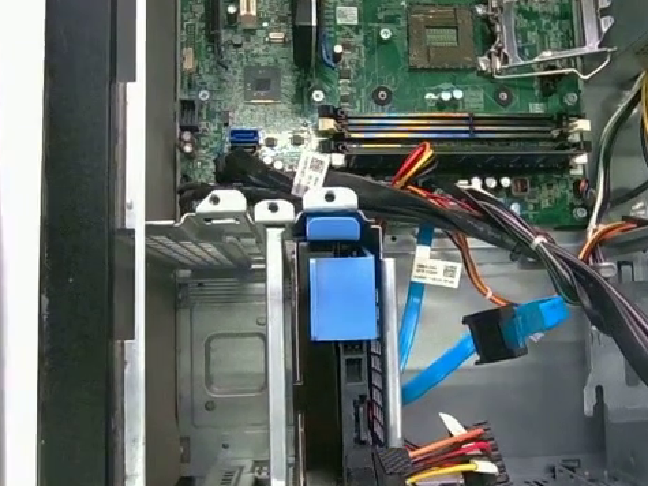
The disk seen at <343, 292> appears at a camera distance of 17 cm.
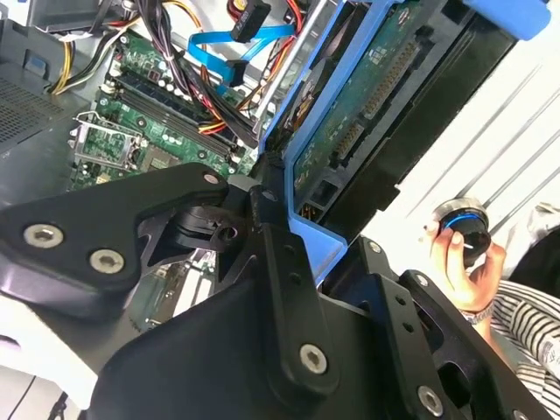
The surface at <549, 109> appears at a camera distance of 39 cm.
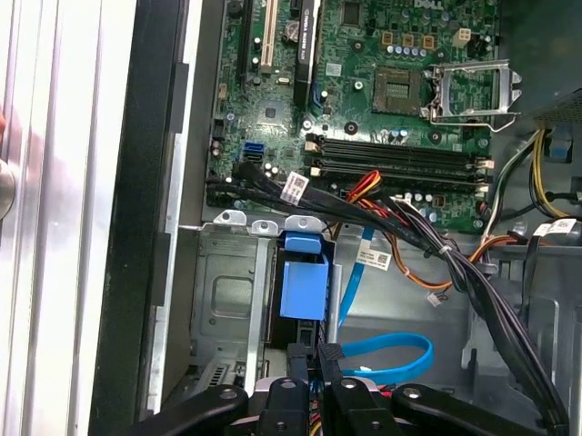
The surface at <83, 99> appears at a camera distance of 33 cm.
